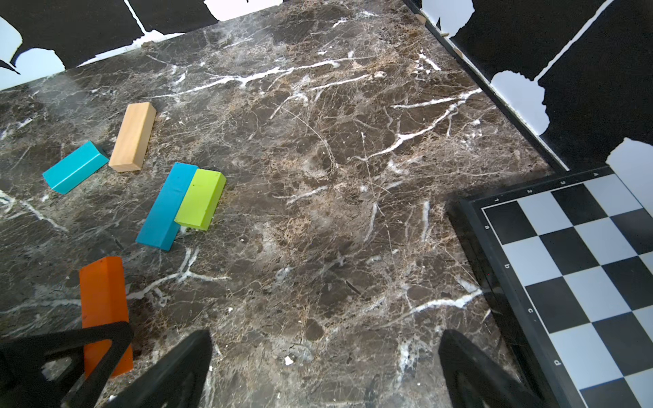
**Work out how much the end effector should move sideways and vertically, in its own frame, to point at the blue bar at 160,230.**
16.8 centimeters to the left; 3.4 centimeters down

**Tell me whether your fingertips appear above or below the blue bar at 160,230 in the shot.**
below

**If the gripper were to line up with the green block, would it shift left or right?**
left

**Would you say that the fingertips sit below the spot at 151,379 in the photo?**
no

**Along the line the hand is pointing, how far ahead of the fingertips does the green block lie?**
14.9 centimeters

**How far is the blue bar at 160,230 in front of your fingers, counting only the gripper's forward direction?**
13.6 centimeters

